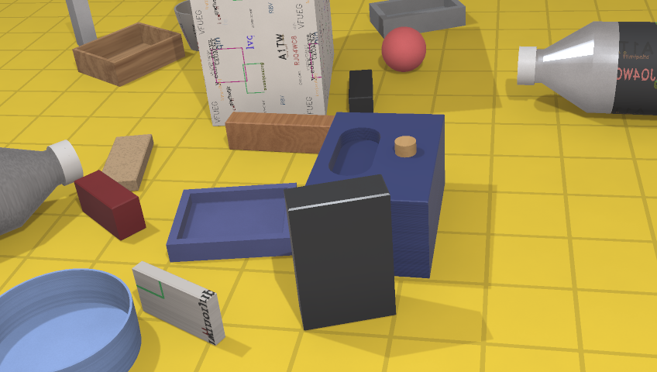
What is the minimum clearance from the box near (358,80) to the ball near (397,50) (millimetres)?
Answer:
22
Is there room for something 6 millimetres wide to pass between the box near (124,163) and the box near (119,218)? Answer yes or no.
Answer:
Yes.
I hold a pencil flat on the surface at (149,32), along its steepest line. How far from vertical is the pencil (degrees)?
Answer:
0
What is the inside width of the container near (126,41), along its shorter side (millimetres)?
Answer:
61
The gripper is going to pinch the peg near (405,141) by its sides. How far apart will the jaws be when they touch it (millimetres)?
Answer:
13
